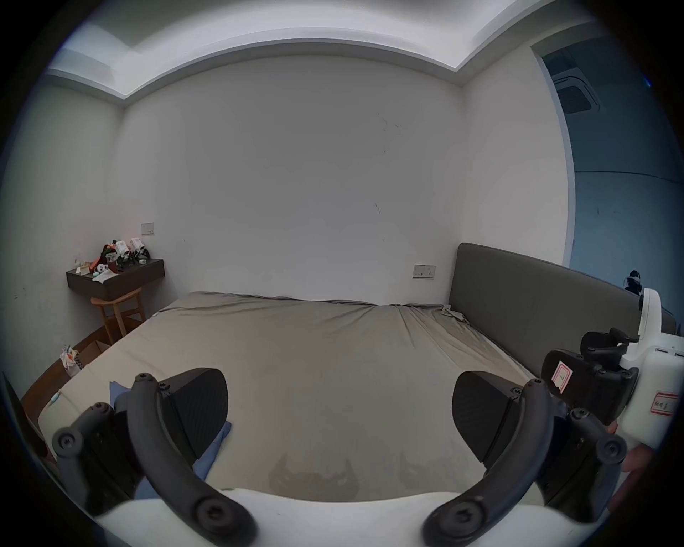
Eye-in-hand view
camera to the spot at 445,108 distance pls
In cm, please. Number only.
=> 106.5
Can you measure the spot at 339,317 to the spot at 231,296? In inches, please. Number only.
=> 30.5
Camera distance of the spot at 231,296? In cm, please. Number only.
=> 127.5
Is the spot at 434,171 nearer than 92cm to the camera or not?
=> no
